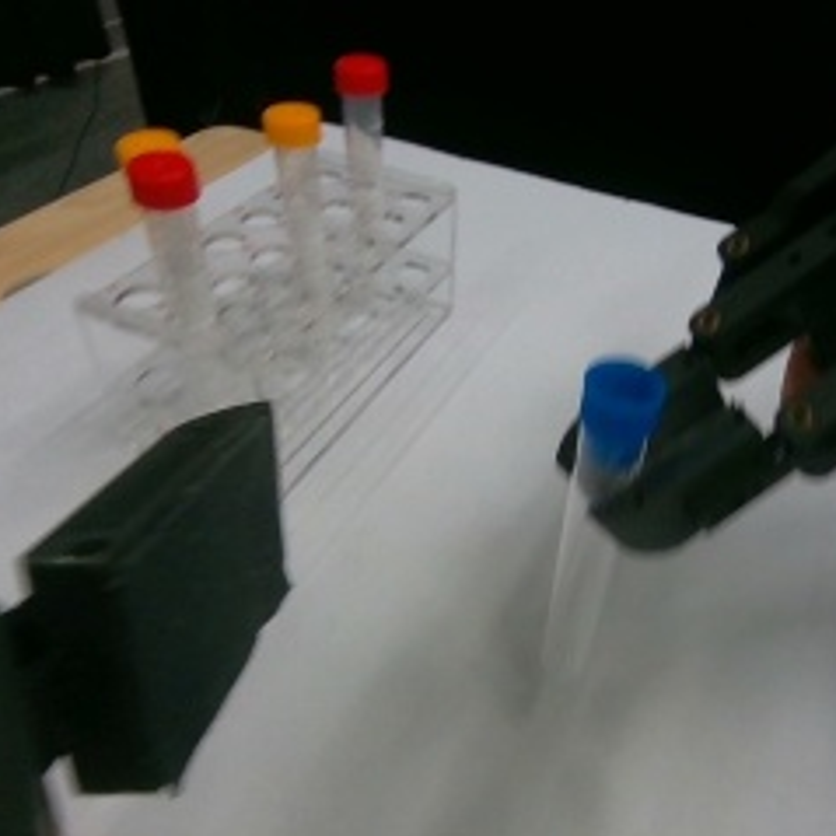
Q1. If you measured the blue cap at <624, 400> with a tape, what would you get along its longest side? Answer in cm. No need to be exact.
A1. approx. 2 cm

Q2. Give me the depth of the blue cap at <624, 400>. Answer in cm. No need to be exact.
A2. approx. 15 cm

